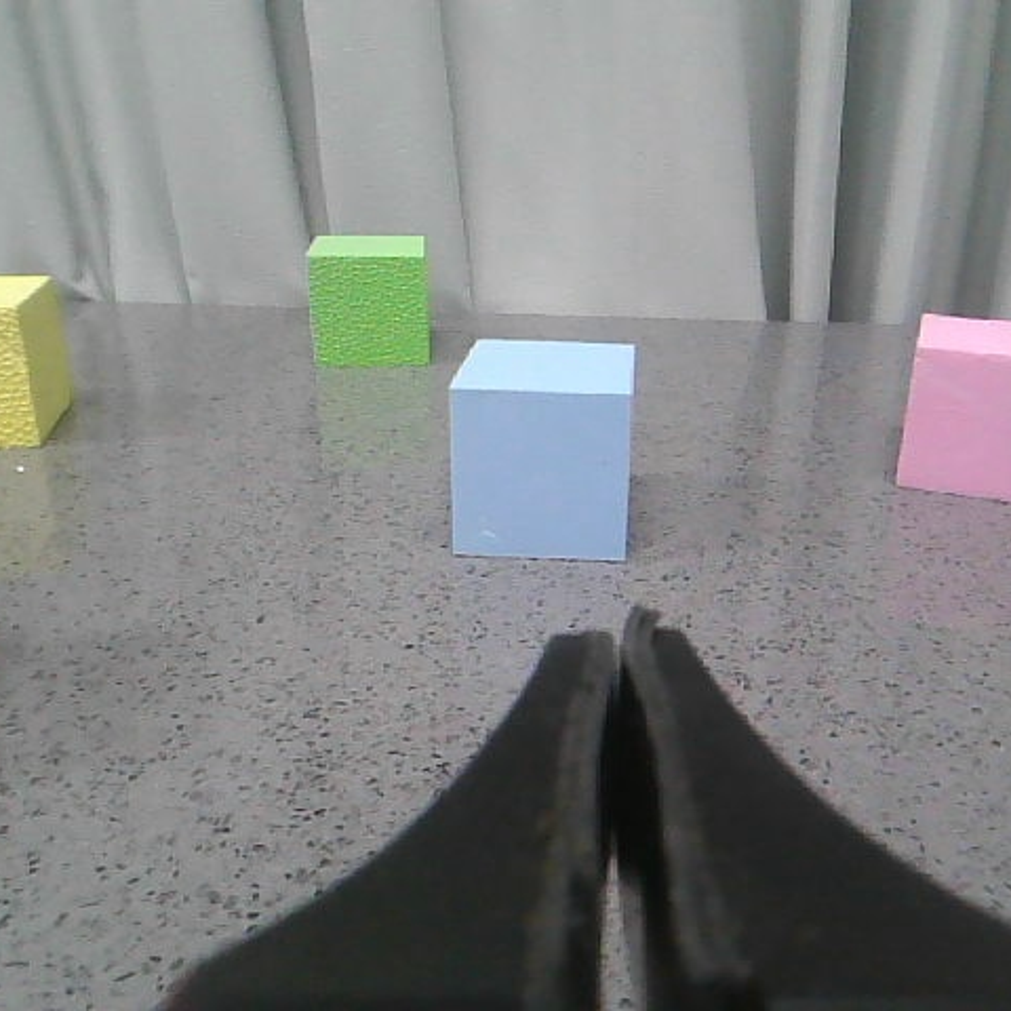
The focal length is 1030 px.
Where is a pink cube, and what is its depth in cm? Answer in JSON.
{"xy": [999, 388], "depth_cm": 39.9}
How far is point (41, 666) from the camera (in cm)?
28.8
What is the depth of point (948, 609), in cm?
33.2
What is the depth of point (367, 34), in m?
0.614
